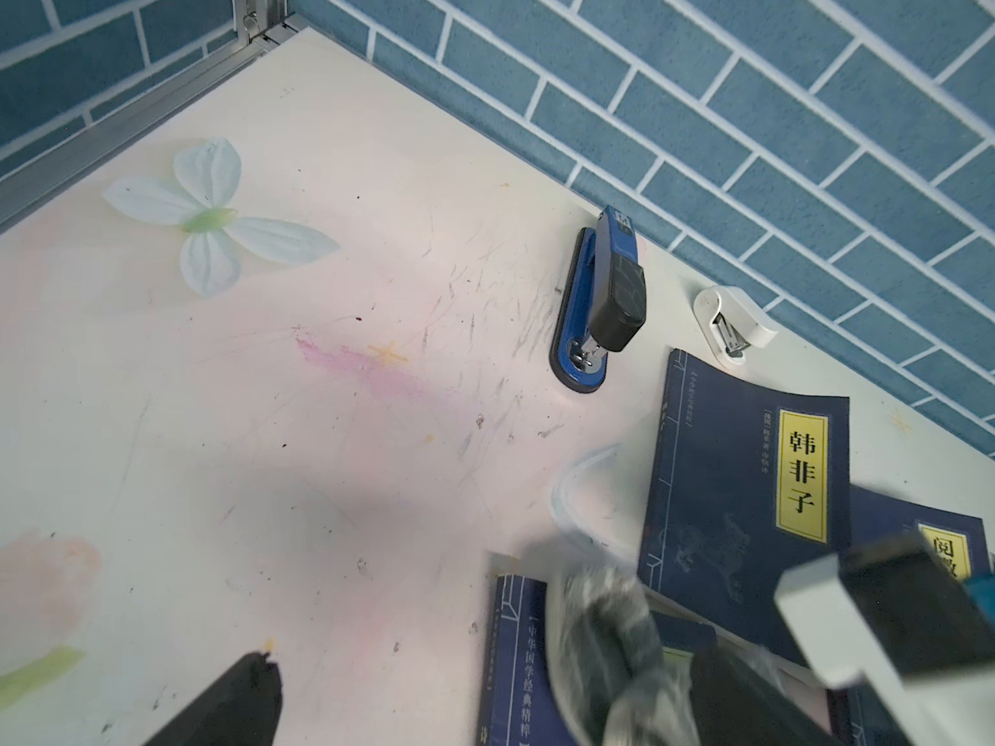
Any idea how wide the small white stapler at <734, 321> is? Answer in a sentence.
My estimate is 0.059 metres.
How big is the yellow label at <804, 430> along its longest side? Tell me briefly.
0.085 metres end to end.
